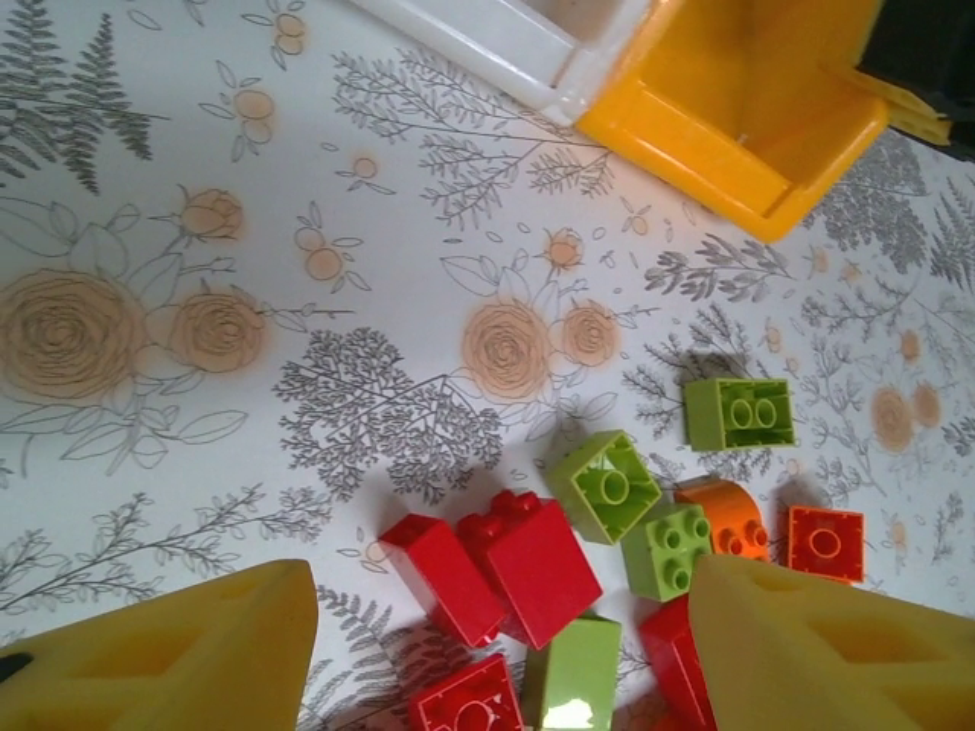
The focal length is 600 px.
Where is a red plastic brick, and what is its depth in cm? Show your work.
Location: (428, 555)
Edge pixels: (403, 519), (487, 643)
Span in the image = √((487 − 403)² + (643 − 519)²) = 150 px
True span ≈ 4.8 cm
Distance = focal length × true span ÷ span in the image = 600 × 4.8 ÷ 150 = 19.2 cm
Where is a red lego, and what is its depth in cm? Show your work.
Location: (523, 547)
Edge pixels: (496, 497), (560, 629)
Span in the image = √((560 − 496)² + (629 − 497)²) = 147 px
True span ≈ 4.9 cm
Distance = focal length × true span ÷ span in the image = 600 × 4.9 ÷ 147 = 20.0 cm
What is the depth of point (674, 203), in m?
0.296
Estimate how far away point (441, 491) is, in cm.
21.7
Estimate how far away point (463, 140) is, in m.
0.245
